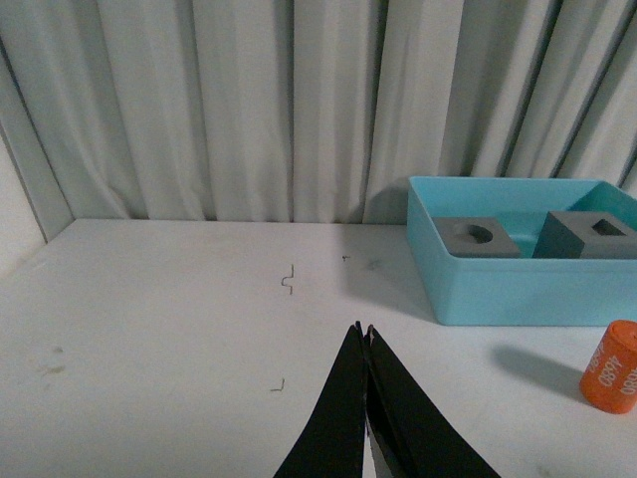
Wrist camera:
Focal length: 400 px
Q: Between the surface at (565, 303) and the surface at (64, 180), what's closest to the camera?
A. the surface at (565, 303)
B. the surface at (64, 180)
A: A. the surface at (565, 303)
Q: please estimate depth for the surface at (137, 74)
A. 28 cm
B. 54 cm
A: B. 54 cm
Q: I want to know how far the surface at (366, 160) is from the camera.
A. 37 cm
B. 63 cm
A: B. 63 cm
Q: Can you tell me which is farther away, the surface at (546, 200) or the surface at (235, 65)?
A. the surface at (546, 200)
B. the surface at (235, 65)
A: A. the surface at (546, 200)
Q: Please tell me the depth of the surface at (554, 118) as seen from the camera.
A. 35 cm
B. 97 cm
C. 58 cm
D. 161 cm
A: C. 58 cm
Q: What distance is there between the surface at (565, 303) and the surface at (554, 118)?
A. 17 cm
B. 90 cm
C. 51 cm
D. 29 cm
A: D. 29 cm
